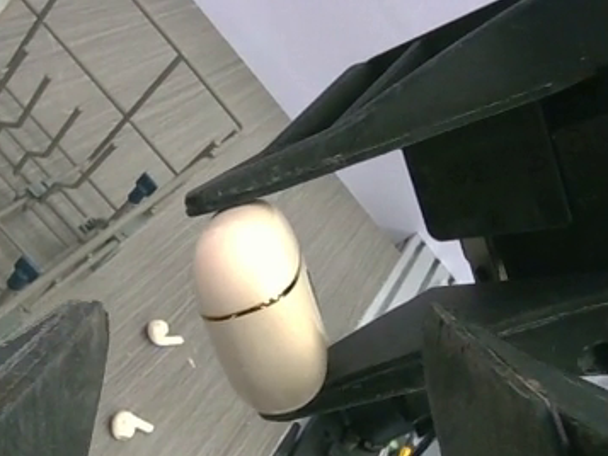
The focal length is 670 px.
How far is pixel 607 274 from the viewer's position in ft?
0.524

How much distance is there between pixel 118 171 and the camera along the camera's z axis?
55.7cm

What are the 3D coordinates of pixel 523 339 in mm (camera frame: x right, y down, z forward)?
(49, 25, 152)

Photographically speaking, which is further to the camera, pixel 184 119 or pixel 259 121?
pixel 259 121

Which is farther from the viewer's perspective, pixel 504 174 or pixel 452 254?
pixel 452 254

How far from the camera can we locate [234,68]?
30.07 inches

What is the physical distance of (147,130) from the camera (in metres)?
0.608

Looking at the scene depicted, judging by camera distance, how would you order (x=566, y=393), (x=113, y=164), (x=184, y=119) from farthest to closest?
(x=184, y=119)
(x=113, y=164)
(x=566, y=393)

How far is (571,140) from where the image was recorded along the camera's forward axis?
166 mm

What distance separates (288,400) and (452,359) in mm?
38

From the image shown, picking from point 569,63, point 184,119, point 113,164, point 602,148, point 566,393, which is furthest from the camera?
point 184,119

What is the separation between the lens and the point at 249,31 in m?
0.804

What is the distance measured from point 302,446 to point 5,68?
370mm

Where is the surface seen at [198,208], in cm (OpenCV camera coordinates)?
(-2.5, -0.4, 15.4)

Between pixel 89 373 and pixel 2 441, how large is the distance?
44 mm

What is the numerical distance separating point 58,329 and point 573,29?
117 millimetres

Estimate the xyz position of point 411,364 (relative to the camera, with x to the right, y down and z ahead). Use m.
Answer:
(0.024, 0.031, 0.153)

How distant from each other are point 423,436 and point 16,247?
0.363m

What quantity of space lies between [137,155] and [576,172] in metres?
0.471

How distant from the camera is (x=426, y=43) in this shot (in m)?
0.183

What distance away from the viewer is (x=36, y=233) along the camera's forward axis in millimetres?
469

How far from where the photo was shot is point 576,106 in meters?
0.166

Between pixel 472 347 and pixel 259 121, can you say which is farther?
pixel 259 121
